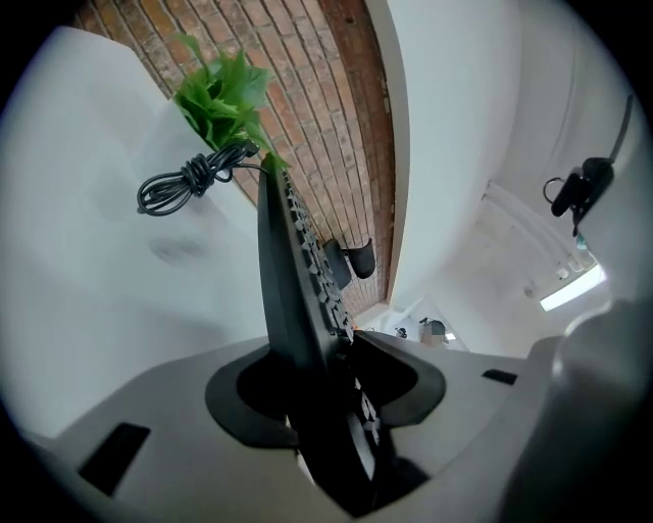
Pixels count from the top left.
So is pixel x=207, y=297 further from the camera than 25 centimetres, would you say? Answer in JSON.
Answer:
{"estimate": false}
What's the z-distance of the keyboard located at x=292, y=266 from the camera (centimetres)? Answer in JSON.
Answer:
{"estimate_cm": 9.6}
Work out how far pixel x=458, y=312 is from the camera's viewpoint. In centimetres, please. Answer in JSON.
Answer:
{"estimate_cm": 213.6}
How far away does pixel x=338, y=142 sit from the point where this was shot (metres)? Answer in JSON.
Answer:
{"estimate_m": 0.520}
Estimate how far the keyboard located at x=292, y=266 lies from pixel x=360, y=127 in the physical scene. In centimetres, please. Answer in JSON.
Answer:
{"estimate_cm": 68.8}
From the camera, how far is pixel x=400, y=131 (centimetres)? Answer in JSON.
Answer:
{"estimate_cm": 48.3}
